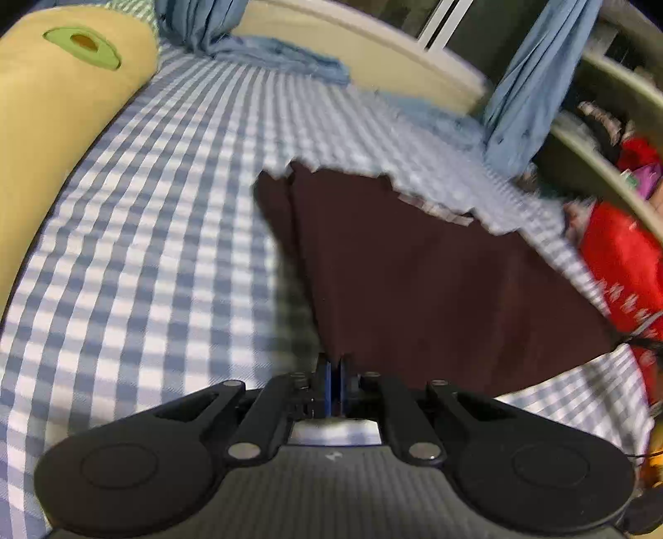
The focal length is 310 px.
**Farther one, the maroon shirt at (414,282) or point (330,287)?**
the maroon shirt at (414,282)

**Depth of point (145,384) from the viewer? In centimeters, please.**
~15.3 centimeters

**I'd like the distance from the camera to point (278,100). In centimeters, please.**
~56.6 centimeters

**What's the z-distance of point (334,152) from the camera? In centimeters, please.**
~47.5 centimeters

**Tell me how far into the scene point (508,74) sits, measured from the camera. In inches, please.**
~37.4 inches

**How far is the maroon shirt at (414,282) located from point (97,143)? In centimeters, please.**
~41.3 centimeters

